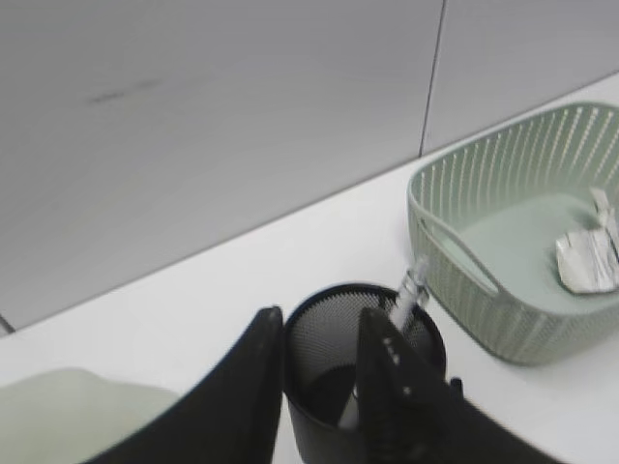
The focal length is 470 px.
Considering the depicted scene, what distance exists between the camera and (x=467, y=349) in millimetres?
338

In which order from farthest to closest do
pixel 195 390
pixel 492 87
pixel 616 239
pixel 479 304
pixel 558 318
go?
pixel 492 87
pixel 616 239
pixel 479 304
pixel 558 318
pixel 195 390

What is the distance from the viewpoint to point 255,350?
93mm

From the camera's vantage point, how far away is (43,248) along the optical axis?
339 millimetres

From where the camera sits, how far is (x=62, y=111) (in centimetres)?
28.7

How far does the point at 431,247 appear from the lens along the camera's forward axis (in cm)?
32.5

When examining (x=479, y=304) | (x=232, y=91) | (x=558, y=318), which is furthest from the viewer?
(x=232, y=91)

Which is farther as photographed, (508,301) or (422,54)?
(422,54)

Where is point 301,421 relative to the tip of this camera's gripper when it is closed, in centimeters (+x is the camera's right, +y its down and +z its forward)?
(-0.7, 6.5, 11.1)

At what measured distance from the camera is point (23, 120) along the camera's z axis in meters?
0.279

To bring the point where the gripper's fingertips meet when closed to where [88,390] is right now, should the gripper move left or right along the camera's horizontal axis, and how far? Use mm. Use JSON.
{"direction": "left", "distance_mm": 130}

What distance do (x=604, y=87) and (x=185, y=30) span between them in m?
0.514

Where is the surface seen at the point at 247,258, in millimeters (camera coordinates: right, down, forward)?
(-54, 39, 411)

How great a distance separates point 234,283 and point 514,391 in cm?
21.9

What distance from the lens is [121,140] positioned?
31.7cm

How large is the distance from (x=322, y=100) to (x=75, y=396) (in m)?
0.267

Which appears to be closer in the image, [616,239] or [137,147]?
[137,147]

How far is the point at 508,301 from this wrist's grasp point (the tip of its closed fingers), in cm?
18.9

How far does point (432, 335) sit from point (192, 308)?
0.205 meters

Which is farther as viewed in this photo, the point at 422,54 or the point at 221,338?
the point at 422,54

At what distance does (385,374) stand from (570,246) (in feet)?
1.135

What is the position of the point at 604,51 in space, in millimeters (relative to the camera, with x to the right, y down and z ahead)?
(334, -184, 544)

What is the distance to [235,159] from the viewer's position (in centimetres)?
37.5

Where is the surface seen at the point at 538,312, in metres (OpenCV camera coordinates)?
(0.125, 0.054, 0.262)

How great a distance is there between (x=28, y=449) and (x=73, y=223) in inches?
5.66

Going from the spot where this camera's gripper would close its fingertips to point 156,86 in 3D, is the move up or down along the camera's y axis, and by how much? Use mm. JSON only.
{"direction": "up", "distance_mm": 117}

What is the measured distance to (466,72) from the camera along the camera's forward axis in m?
0.447
